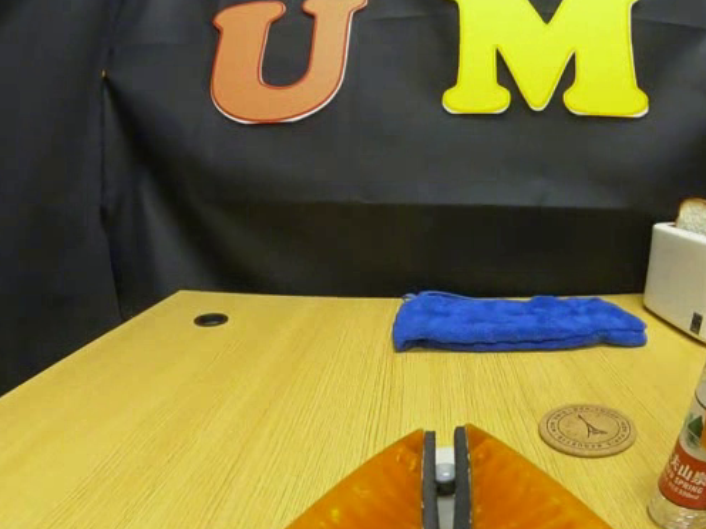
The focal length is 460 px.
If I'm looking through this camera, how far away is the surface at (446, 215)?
about 0.704 m
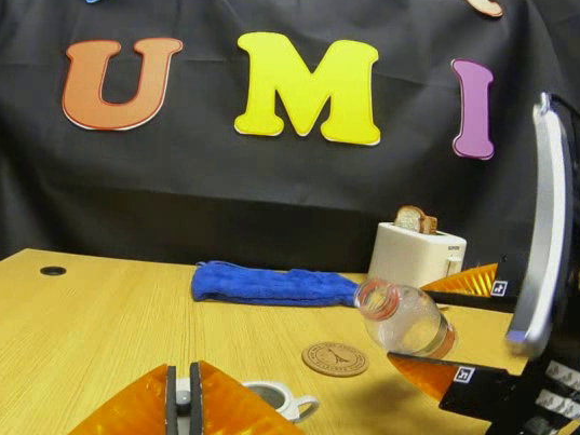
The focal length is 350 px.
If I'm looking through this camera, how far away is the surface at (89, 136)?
about 0.688 m
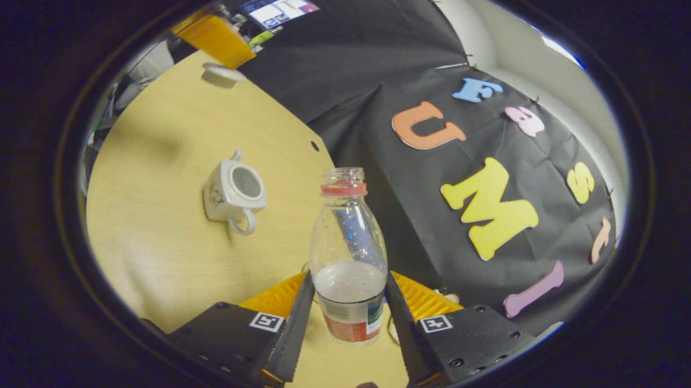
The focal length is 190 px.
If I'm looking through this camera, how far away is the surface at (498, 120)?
about 0.651 m
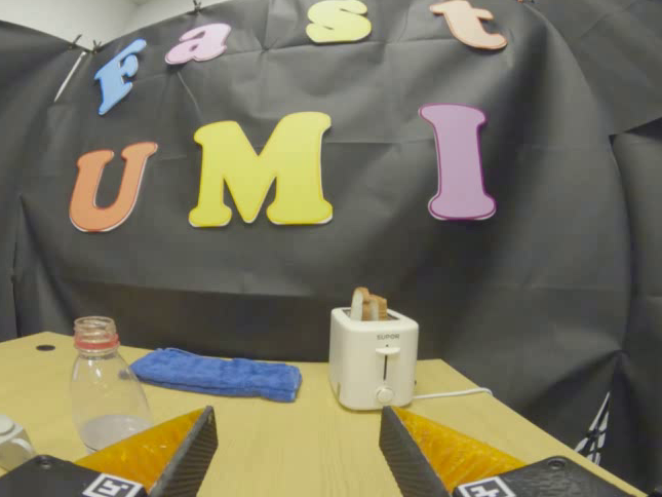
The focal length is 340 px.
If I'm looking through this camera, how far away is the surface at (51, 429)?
about 0.253 m
